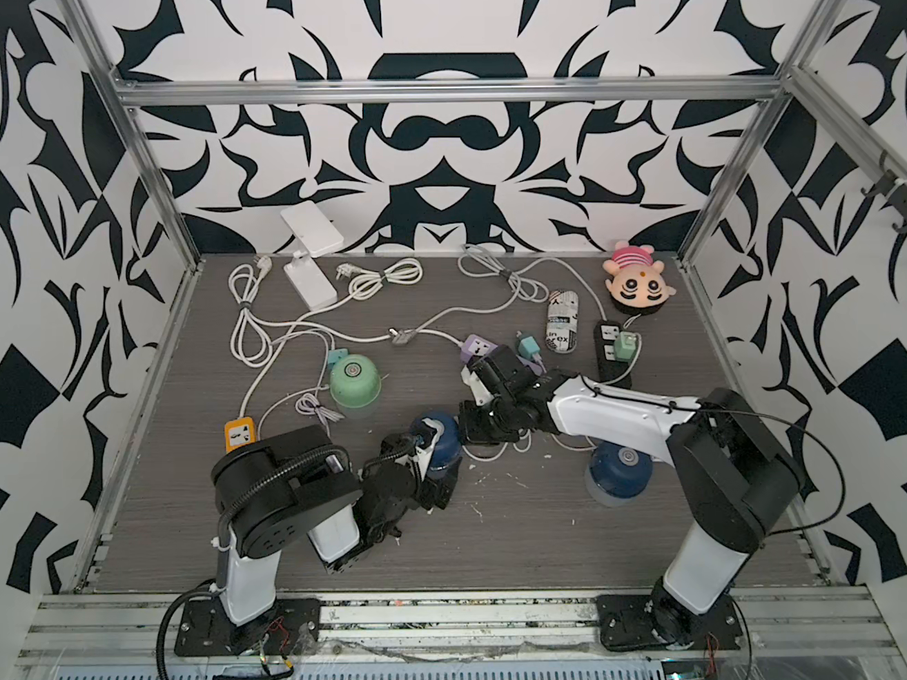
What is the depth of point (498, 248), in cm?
124.9
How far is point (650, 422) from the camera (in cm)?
53.4
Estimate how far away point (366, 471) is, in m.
0.695
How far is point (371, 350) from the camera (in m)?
1.060
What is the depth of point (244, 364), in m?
1.028
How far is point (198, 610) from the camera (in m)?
0.761
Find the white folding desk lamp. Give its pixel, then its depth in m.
(315, 237), 0.910 m
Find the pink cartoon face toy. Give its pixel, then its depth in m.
(636, 283), 1.065 m
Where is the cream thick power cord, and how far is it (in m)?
(402, 336), 1.049 m
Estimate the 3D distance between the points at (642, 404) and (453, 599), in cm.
44.2
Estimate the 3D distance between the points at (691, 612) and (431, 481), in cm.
36.7
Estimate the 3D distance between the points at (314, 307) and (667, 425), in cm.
76.7
